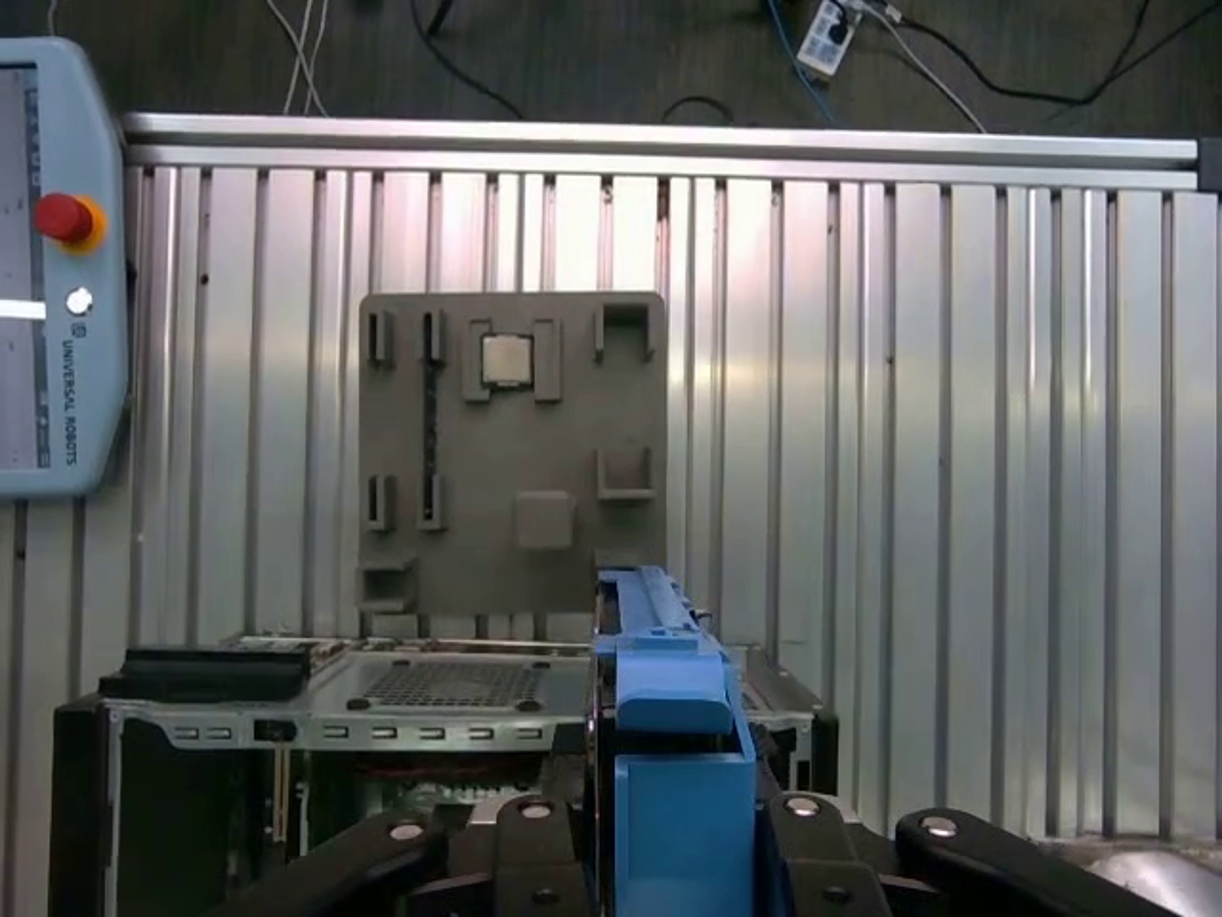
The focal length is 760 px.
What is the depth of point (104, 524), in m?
0.52
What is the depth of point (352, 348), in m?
0.52
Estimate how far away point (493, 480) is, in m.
0.51
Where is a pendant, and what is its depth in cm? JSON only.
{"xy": [98, 325], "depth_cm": 48.3}
